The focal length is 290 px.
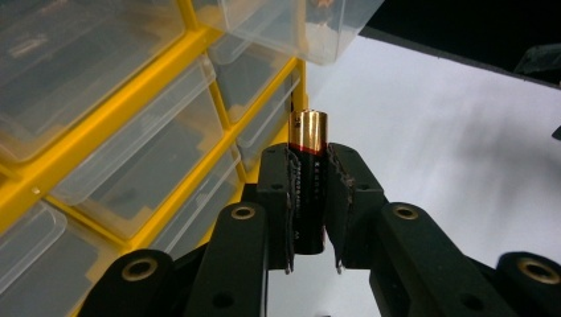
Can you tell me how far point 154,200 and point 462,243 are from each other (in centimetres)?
31.0

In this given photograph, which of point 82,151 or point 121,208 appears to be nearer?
point 82,151

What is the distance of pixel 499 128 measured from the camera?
1.270 feet

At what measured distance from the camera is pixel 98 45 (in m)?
0.134

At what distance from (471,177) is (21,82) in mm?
415

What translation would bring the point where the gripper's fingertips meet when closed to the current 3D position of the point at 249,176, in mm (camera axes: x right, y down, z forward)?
(-46, 13, 223)

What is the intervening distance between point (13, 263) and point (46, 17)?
10.6cm

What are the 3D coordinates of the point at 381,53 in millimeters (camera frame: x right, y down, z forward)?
(172, -180, 486)

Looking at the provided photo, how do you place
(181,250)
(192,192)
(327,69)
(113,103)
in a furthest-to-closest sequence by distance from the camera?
1. (327,69)
2. (181,250)
3. (192,192)
4. (113,103)

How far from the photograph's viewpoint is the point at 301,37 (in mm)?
149

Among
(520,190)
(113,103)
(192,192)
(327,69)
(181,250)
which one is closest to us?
(113,103)

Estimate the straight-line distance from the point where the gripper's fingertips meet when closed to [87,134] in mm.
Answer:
108

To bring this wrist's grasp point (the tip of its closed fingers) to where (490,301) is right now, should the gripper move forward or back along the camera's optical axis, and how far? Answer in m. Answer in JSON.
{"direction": "back", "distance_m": 0.069}

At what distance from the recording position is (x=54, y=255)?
0.153 metres

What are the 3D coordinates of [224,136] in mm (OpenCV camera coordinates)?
(-50, -20, 254)

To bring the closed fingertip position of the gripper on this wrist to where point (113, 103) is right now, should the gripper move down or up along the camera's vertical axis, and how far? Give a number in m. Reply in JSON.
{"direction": "up", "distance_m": 0.036}

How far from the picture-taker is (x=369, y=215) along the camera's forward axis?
77 mm

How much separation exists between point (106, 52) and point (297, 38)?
9.5 cm

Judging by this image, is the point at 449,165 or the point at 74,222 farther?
the point at 449,165

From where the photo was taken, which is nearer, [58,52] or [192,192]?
[58,52]

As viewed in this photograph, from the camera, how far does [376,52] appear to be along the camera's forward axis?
48.8 centimetres

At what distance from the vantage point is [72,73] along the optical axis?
0.129 metres

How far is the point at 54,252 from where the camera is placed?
0.153 meters

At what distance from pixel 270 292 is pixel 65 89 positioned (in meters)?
0.248

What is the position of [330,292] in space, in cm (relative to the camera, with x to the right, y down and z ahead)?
(5.0, 13.4, 28.8)

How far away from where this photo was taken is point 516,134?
38.1 cm
